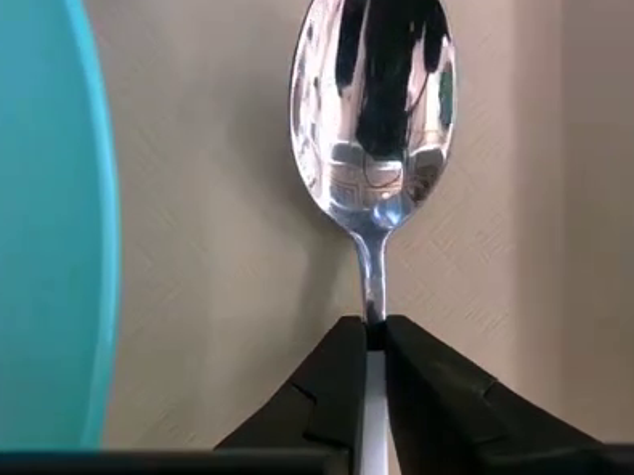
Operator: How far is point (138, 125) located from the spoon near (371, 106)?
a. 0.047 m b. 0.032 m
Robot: a.
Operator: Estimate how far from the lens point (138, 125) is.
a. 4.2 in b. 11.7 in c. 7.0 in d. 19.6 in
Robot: a.
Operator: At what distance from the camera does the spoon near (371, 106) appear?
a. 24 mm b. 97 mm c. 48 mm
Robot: b.
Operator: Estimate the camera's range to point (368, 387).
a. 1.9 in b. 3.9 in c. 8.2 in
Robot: b.
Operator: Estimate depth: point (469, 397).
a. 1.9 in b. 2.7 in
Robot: b.
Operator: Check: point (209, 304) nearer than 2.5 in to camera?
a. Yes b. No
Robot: b.
